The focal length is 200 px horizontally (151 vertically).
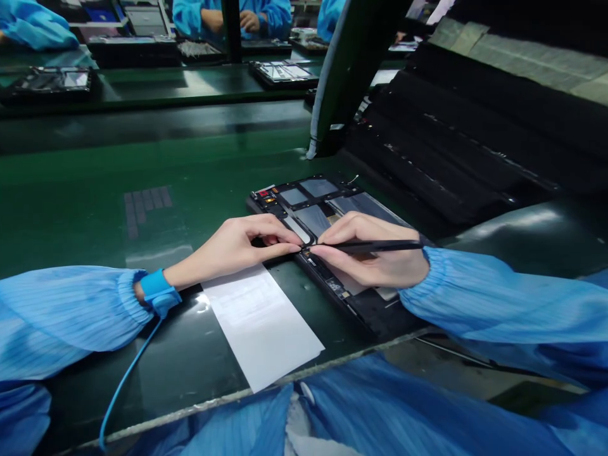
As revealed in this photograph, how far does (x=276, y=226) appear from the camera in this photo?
199 mm

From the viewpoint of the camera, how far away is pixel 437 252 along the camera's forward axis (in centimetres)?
21.0

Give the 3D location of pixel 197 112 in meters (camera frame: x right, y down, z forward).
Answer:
(-0.461, -0.667, 0.786)

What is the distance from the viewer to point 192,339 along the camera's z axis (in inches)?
6.53

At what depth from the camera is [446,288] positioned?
0.183 m

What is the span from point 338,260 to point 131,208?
0.283 metres

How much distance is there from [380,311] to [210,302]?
0.163m

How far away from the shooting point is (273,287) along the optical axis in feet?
0.682

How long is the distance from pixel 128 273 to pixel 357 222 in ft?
0.655

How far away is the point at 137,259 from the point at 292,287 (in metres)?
0.186

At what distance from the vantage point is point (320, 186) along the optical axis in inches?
11.50

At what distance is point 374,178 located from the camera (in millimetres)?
340

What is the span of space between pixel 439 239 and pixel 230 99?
0.768 meters

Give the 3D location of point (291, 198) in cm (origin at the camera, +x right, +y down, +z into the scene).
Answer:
(-1.8, -5.2, 26.7)

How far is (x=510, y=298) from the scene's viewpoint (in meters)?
0.180

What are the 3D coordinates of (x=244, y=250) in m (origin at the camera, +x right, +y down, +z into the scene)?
(-0.055, 0.027, 0.174)

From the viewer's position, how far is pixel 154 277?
0.148 metres

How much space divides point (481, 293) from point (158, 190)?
387mm
